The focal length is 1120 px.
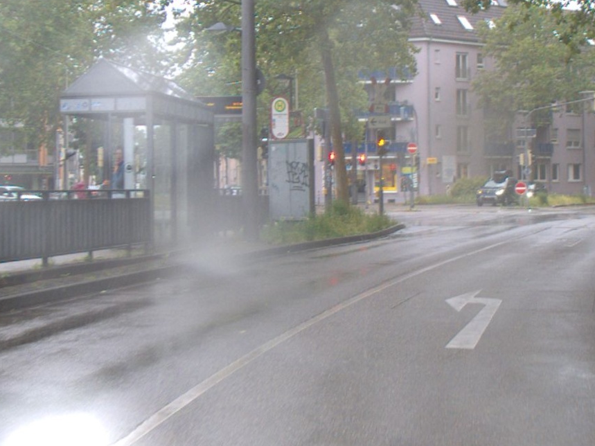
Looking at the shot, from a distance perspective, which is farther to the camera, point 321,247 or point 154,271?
point 321,247

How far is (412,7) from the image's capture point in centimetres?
3308

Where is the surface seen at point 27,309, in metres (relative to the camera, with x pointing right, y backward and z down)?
(-3.11, -12.91, 0.94)

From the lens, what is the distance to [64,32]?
47976mm

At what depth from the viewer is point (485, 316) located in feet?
35.3

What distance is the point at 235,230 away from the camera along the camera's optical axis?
80.2 feet

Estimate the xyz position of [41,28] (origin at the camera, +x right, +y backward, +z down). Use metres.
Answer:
(-11.01, -47.53, -7.96)

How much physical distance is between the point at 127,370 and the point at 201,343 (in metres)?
1.45

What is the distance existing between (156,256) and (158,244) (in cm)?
128

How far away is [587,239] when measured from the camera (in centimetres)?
2577

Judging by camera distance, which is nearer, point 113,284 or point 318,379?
point 318,379

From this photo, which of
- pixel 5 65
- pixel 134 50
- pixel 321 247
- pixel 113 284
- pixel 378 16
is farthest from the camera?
pixel 134 50

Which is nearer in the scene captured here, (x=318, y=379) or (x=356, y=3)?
(x=318, y=379)

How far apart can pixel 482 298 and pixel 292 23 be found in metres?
24.5

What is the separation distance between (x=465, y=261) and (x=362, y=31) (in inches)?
741

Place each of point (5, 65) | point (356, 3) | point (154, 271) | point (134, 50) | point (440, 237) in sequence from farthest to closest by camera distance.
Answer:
point (134, 50) → point (5, 65) → point (440, 237) → point (356, 3) → point (154, 271)

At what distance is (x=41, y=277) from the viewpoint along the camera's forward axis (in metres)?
14.4

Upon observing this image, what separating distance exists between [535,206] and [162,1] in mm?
36802

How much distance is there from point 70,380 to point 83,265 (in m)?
8.35

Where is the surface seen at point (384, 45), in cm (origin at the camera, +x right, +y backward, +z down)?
(276, -3547, -539)

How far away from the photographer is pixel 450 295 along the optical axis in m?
13.1

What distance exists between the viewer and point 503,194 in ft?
223

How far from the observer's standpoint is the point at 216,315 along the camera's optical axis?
1122cm
